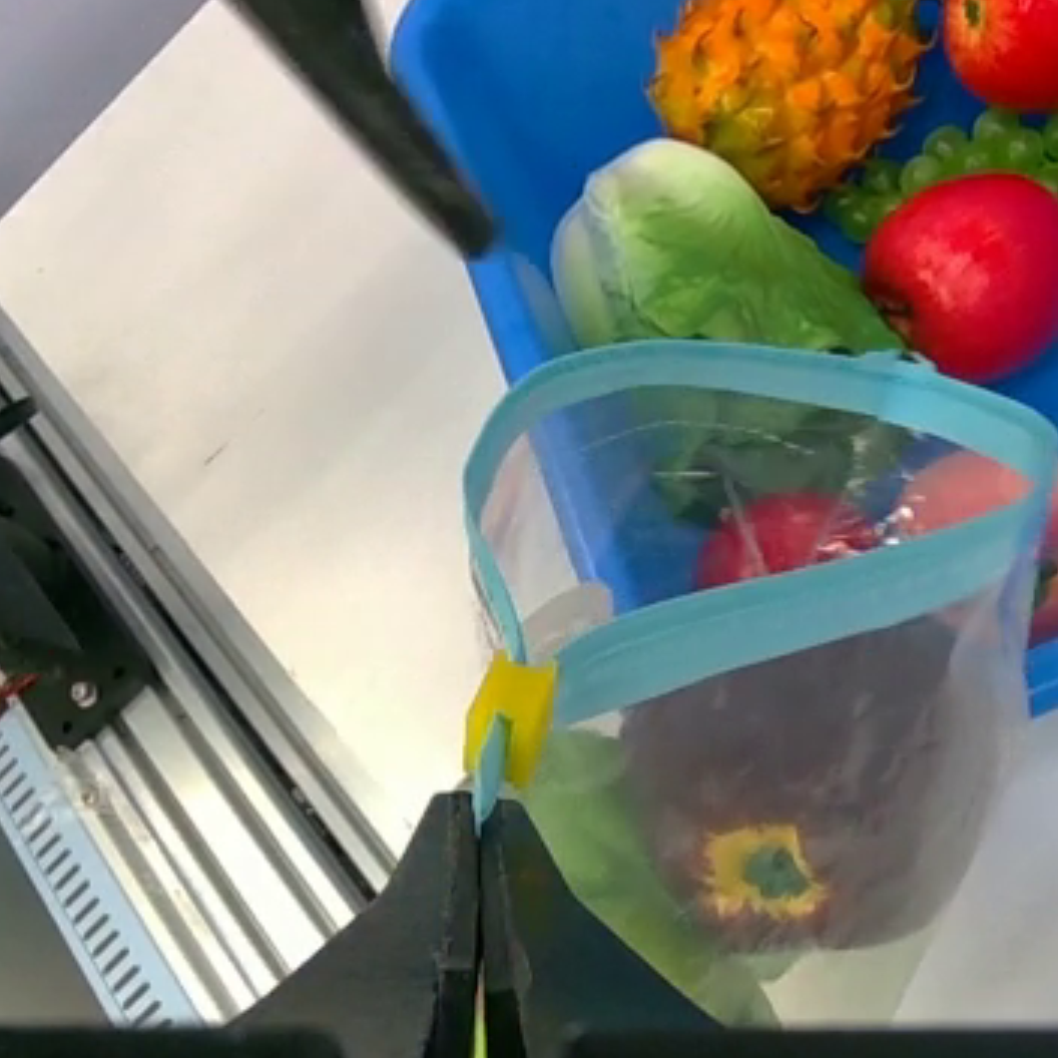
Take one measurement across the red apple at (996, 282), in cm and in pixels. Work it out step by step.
Real span: about 7.6 cm
Edges: (912, 198), (1054, 340)
Span in the image = sqrt((1054 - 912)^2 + (340 - 198)^2) = 201 px
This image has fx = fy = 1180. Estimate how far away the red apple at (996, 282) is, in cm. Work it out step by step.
Distance = focal length * real span / span in the image = 1180 * 7.6 / 201 = 44.6 cm
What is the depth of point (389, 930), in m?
0.096
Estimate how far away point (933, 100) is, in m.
0.505
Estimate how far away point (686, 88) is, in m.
0.483
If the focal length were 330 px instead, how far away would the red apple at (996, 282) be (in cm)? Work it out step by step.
Distance = focal length * real span / span in the image = 330 * 7.6 / 201 = 12.5 cm
